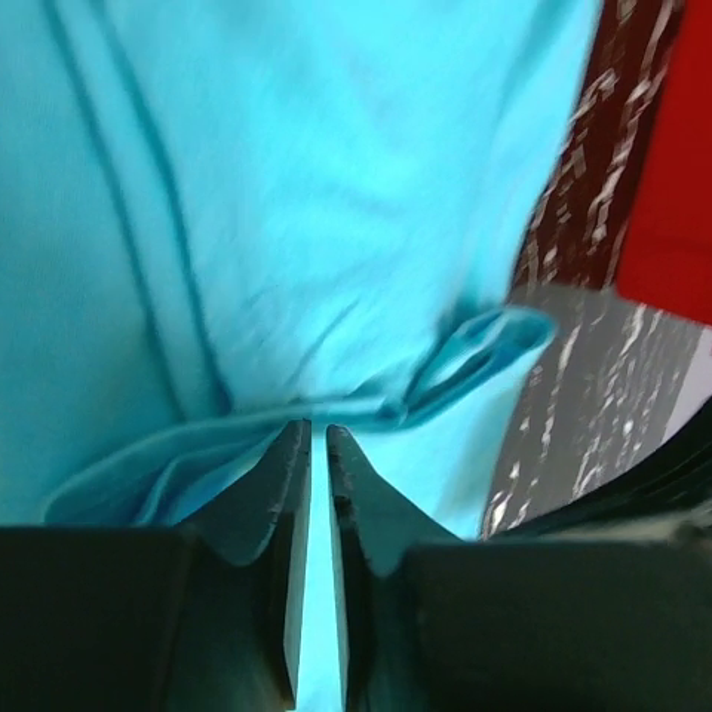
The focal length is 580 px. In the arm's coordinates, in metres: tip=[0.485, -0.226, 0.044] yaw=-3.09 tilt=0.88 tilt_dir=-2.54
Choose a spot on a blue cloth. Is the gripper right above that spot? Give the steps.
Blue cloth: at (252, 211)
Spot straight below the gripper: (261, 405)
Error right in the picture ≈ 0.000 m
Error up in the picture ≈ 0.054 m
Picture right, in the arm's axes = (cos(yaw), sin(yaw)) = (cos(-3.09), sin(-3.09)) = (-0.999, -0.052)
Picture up, in the arm's axes = (-sin(yaw), cos(yaw)) = (0.052, -0.999)
Move = error right * picture right + error up * picture up = 0.000 * (-0.999, -0.052) + 0.054 * (0.052, -0.999) = (0.003, -0.054) m
Goal = tip + move = (0.485, -0.226) + (0.003, -0.054) = (0.488, -0.280) m
Length of the move = sqrt(0.003^2 + (-0.054)^2) = 0.054 m
Lined up (within 0.02 m)? 0.054 >= 0.02, so no
